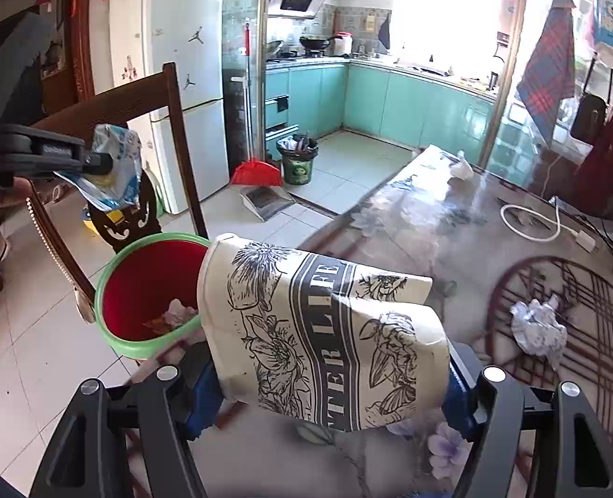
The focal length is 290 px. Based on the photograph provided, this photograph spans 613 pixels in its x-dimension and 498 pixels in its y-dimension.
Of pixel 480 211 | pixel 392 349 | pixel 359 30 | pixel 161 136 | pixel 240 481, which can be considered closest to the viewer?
pixel 392 349

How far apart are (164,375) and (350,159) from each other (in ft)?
7.882

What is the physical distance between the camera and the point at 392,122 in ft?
8.205

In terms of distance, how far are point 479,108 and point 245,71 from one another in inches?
74.32

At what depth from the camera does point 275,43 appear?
67.24 inches

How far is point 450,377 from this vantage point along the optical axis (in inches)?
2.99

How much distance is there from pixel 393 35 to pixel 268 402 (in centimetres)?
336.7

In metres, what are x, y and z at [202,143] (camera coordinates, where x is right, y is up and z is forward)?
(-0.637, 0.626, 1.584)

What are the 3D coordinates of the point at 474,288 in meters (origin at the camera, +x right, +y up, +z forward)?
(0.207, -0.050, 0.314)

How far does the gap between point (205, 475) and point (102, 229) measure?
0.534m

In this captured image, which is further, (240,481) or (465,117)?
(465,117)

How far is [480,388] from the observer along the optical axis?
0.220 ft

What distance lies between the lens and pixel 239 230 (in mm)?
1588

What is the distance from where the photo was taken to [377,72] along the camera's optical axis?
228.0cm

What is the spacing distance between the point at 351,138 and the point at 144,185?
8.051ft

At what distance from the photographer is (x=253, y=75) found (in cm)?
139.5

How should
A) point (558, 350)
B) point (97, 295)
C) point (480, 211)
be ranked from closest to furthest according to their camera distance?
point (558, 350) < point (97, 295) < point (480, 211)

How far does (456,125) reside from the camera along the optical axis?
2.131 meters

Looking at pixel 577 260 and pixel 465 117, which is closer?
pixel 577 260

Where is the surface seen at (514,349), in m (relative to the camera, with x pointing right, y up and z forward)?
(0.227, -0.114, 0.246)

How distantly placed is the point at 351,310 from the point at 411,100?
273.1 cm

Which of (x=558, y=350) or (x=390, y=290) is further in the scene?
(x=558, y=350)

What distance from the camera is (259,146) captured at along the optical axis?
169.6 centimetres
